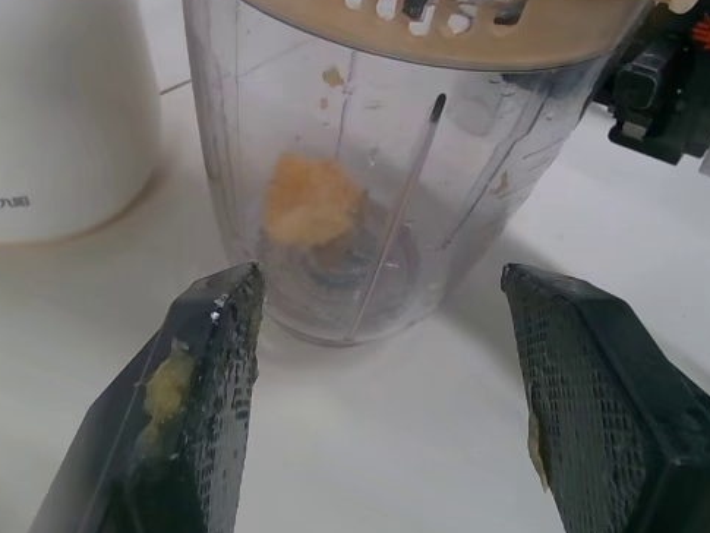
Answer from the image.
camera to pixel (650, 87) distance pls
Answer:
roughly 7.5 inches
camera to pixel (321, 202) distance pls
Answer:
roughly 7.5 inches
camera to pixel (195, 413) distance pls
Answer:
roughly 2.5 inches
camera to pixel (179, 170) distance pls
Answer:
roughly 11.9 inches
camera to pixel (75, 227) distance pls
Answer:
roughly 10.6 inches
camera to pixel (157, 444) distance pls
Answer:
roughly 2.3 inches
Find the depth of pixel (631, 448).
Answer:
roughly 2.5 inches
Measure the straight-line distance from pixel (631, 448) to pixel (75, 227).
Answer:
roughly 10.4 inches
